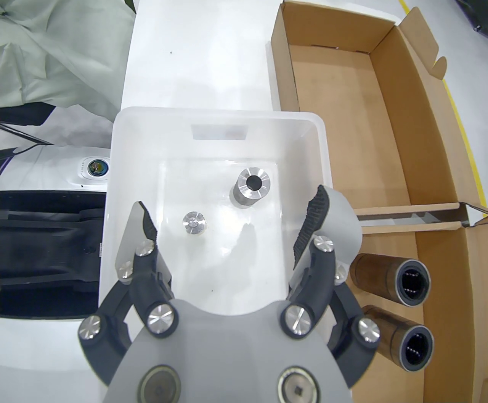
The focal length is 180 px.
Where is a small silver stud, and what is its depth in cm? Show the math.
Location: (194, 222)
Endpoints: (189, 212), (200, 233)
Size in the image = sqrt((200 - 189)^2 + (233 - 212)^2) = 24 px
Real size ≈ 2.6 cm
Distance from the camera = focal length * real size / size in the image = 180 * 2.6 / 24 = 19.5 cm
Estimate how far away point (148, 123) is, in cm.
17.6
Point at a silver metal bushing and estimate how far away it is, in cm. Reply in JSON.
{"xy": [251, 186], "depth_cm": 21.1}
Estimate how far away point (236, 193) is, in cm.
22.7
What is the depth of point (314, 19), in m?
0.273
